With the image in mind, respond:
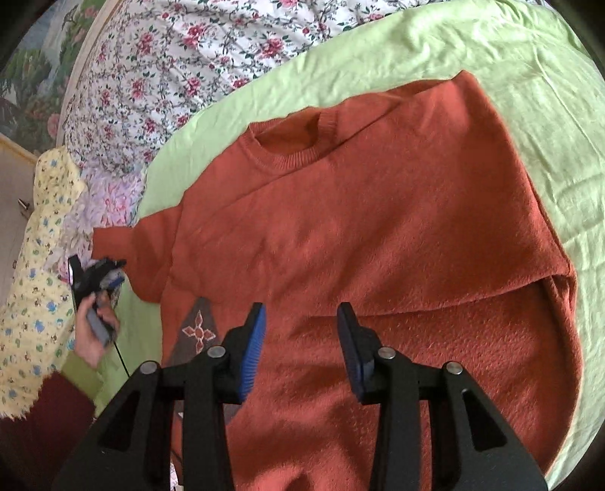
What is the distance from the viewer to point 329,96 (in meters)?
0.268

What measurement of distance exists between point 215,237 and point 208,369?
246 mm

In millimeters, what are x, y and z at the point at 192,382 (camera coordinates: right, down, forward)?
(-35, 43, 61)

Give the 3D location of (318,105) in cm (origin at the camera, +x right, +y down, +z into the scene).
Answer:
(2.5, -19.8, 27.6)

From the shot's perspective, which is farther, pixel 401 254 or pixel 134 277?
pixel 134 277

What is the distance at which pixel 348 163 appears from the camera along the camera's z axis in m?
0.219

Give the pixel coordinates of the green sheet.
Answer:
[511,76]

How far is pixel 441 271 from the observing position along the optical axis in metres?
0.137

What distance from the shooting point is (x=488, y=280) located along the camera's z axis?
110 mm

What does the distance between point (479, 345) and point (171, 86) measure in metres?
0.585

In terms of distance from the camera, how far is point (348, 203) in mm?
209

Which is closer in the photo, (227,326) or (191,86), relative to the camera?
(227,326)

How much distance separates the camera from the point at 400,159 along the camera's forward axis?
0.182 metres

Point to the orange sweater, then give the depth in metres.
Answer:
(378,246), 0.178 metres

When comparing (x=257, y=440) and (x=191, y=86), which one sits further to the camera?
(x=191, y=86)

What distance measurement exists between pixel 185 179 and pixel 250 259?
274 mm

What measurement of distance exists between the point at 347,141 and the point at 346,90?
0.107 m

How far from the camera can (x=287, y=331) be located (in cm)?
20.0

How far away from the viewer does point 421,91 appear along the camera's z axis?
6.56 inches
